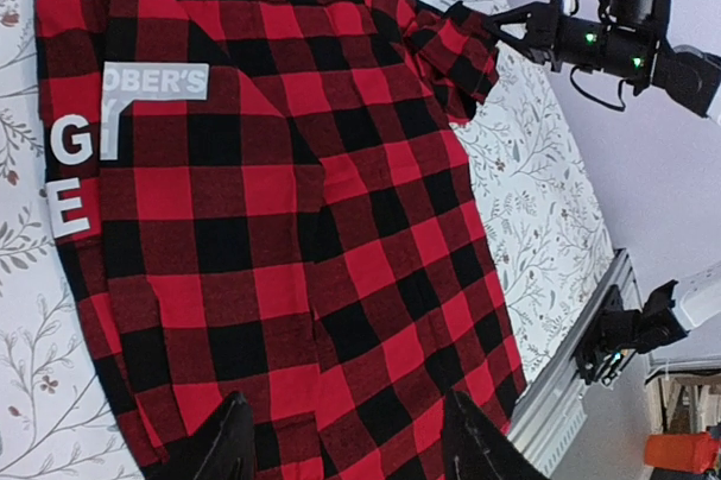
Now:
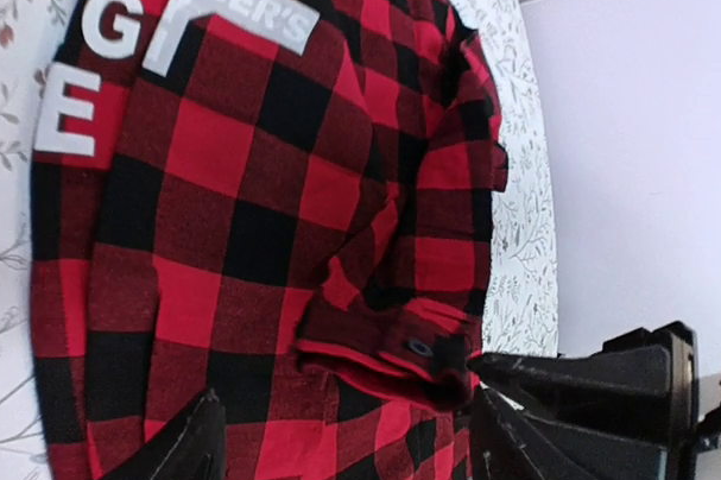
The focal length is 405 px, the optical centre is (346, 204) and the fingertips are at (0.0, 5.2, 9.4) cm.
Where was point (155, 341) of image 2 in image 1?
[164, 330]
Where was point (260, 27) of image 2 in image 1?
[170, 94]
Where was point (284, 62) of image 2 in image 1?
[194, 111]
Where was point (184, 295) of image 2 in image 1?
[176, 294]
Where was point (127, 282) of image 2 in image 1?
[135, 297]
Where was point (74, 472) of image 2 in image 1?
[136, 432]
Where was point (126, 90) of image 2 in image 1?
[96, 179]
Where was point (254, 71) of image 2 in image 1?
[176, 128]
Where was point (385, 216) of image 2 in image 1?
[340, 182]
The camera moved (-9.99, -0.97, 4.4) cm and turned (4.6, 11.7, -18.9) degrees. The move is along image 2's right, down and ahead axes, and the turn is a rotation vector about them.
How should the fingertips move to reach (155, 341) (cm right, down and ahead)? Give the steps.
Match in image 1: (164, 330)
Lens distortion: too large to triangulate
Depth by eye ≈ 15.1 cm
Right of the camera ≈ -8.1 cm
Down from the camera ≈ 5.8 cm
From the fingertips = (right, down, depth) - fingertips = (-8.1, 5.8, 15.1) - (0.0, 5.2, 9.4) = (-8.1, 0.6, 5.7) cm
Between the fingers? no
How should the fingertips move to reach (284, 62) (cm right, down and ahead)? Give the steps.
Match in image 1: (194, 111)
Lens distortion: small
Corrected for the turn = (194, 111) rotated by (-4.6, -11.7, 18.9) degrees = (134, 76)
Disparity in x = 134 - 284 = -150 px
Pixels from centre = 134 - 346 = -212 px
Depth = (focal length · move right - pixels from centre · move ahead) / disparity = (405 · (-9.99) - (-212) · 4.4) / (-150) = (-4045.95 - (-932.8)) / (-150) = -3113.15 / (-150) = 20.8 cm
Right of the camera ≈ -3.4 cm
Down from the camera ≈ -7.7 cm
From the fingertips = (right, down, depth) - fingertips = (-3.4, -7.7, 20.8) - (0.0, 5.2, 9.4) = (-3.4, -12.9, 11.4) cm
Between the fingers? no
